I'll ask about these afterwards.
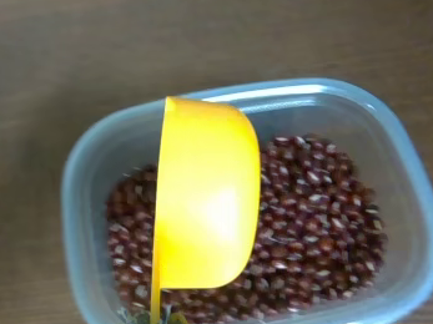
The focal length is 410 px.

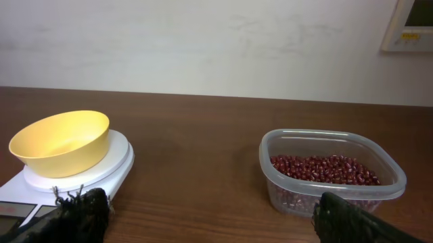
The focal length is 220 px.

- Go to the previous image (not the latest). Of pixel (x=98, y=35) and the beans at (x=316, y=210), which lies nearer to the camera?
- the beans at (x=316, y=210)
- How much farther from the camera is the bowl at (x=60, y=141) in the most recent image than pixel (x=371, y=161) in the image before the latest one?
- 5.3 in
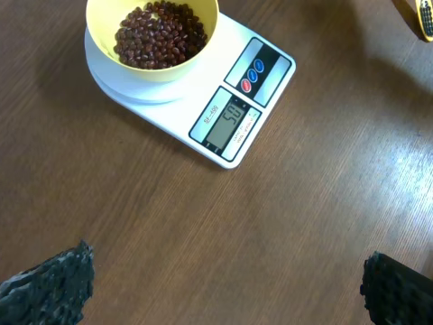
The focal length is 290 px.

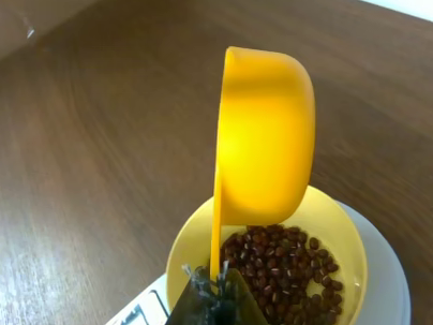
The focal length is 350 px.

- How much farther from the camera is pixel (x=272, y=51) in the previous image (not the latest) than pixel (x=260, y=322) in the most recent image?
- 10.7 in
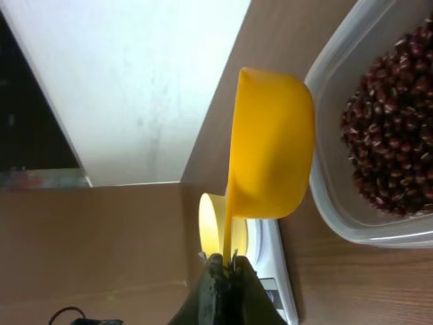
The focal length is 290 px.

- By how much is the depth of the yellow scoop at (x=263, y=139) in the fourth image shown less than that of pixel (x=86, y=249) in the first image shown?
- 2.5 in
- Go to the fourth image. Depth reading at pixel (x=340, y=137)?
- approximately 13.8 in
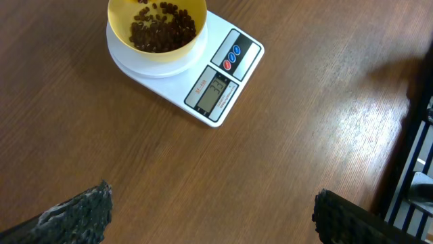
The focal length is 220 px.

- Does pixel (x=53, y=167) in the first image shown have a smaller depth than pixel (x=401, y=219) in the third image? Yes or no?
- yes
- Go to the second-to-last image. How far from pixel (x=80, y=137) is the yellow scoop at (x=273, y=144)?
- approximately 33.9 in
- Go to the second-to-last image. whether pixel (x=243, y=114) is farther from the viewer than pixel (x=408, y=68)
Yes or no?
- no
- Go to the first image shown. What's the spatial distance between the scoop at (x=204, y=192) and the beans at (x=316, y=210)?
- approximately 4.5 in
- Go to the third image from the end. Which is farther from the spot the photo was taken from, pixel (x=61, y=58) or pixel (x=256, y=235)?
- pixel (x=61, y=58)
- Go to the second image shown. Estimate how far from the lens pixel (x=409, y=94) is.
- approximately 22.5 in
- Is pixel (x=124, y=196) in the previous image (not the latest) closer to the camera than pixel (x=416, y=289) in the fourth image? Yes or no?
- no
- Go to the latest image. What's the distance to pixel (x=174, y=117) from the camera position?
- approximately 12.9 in
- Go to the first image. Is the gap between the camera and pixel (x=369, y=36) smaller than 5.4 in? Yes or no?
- no
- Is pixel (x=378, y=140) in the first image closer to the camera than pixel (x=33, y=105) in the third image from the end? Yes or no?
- yes
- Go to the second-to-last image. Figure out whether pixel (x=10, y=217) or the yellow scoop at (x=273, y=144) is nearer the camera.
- the yellow scoop at (x=273, y=144)
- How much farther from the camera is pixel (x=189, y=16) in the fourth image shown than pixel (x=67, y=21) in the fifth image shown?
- 5.3 in
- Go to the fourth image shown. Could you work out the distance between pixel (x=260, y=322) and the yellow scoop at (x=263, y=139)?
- approximately 2.1 in
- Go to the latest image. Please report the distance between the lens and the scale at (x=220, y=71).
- approximately 12.8 in
